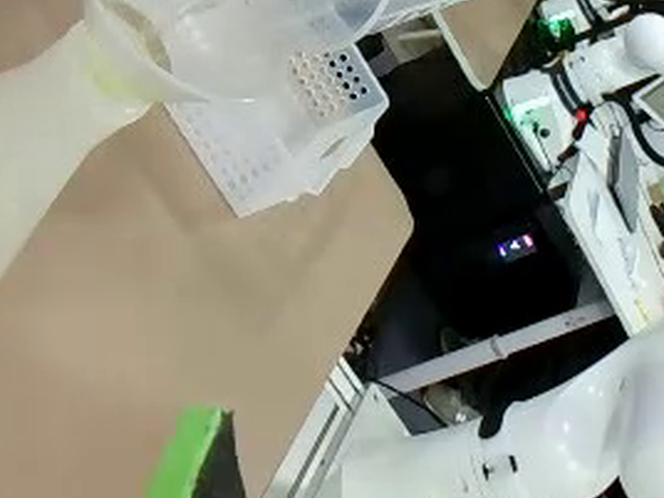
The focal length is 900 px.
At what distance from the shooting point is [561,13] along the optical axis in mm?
2398

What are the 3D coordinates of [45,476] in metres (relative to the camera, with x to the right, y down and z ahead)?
(-0.155, 0.122, 0.456)

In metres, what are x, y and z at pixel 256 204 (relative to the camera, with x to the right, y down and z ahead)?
(-0.057, -0.033, 0.673)

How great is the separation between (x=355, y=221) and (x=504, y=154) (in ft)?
3.82

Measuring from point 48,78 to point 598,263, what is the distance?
159.6 cm

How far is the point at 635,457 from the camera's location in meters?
0.67

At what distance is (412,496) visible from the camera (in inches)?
32.45

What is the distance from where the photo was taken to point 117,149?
605mm

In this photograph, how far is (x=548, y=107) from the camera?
180.5 centimetres

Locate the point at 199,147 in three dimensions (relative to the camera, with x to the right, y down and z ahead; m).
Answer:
(-0.101, -0.075, 0.669)

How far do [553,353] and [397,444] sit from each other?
1734mm

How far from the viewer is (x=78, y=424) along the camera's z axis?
49.0 cm

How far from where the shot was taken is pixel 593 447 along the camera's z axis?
760 mm

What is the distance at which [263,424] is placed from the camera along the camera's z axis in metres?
0.62

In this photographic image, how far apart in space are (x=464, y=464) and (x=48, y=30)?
1.684 feet

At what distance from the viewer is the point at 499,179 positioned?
77.57 inches

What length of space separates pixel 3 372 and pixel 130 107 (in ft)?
0.59

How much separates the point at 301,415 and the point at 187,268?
14.0 cm
